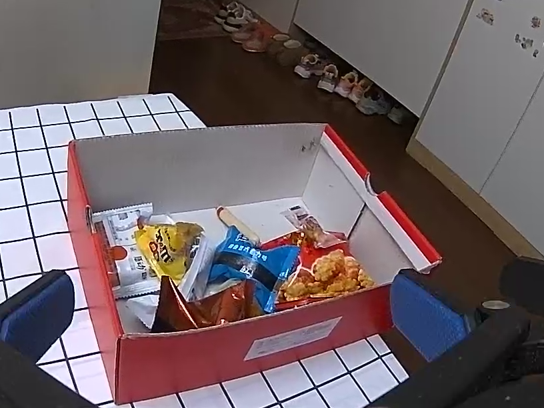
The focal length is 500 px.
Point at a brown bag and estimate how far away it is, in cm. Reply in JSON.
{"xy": [203, 305], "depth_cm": 37.6}
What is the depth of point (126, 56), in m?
1.392
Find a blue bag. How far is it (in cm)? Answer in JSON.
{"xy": [249, 265], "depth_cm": 42.8}
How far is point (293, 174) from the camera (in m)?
0.550
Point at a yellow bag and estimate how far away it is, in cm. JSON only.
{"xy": [173, 248], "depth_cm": 40.1}
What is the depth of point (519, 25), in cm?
154.4
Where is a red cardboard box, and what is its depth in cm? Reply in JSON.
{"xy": [306, 348], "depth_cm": 38.8}
